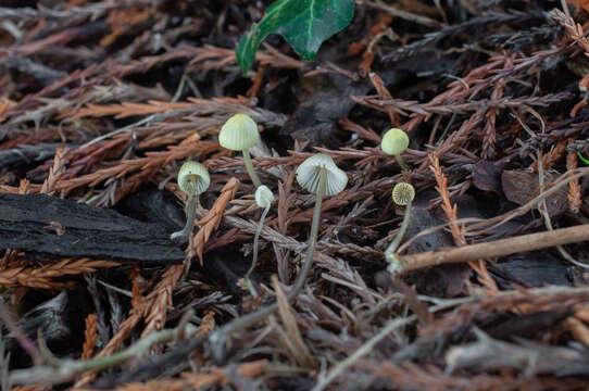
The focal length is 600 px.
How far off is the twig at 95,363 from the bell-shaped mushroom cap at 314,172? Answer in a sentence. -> Measured point to point, the bell-shaped mushroom cap at 314,172 and the twig at 95,363 are 7.5 centimetres apart.
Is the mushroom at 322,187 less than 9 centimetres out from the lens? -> no
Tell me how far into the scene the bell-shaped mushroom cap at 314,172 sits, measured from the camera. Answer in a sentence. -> From where the picture was taken, the bell-shaped mushroom cap at 314,172 is about 16.6 centimetres away.
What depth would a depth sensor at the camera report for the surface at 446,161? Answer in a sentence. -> The picture puts the surface at 446,161 at a depth of 16.7 centimetres.
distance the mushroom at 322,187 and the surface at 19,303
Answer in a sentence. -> Taking depth into account, the mushroom at 322,187 and the surface at 19,303 are 8.7 centimetres apart.
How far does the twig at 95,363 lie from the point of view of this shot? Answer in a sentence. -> Measured from the camera, the twig at 95,363 is 12.3 centimetres away.
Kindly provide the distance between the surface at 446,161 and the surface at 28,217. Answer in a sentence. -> The direct distance between the surface at 446,161 and the surface at 28,217 works out to 11.2 centimetres.
